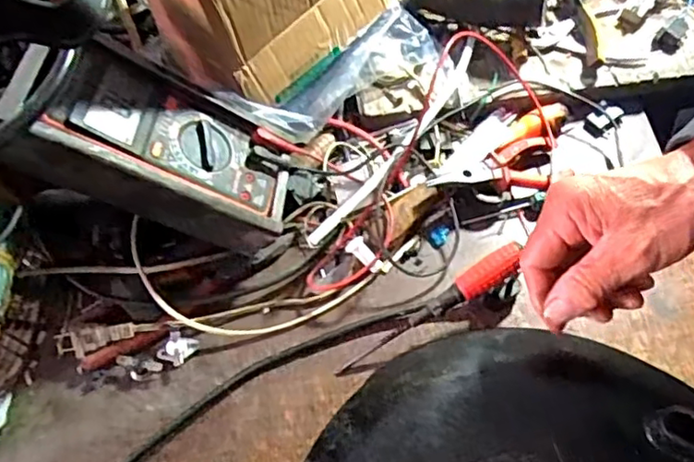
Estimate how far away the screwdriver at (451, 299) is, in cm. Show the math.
Edge pixels: (337, 375), (522, 253)
Real span across the view ≈ 16.9 cm
Span in pixels = √((522 - 337)² + (375 - 253)²) = 222 px
Focal length ≈ 620 px
Distance = focal length · real span / span in pixels = 620 · 16.9 / 222 = 47.2 cm
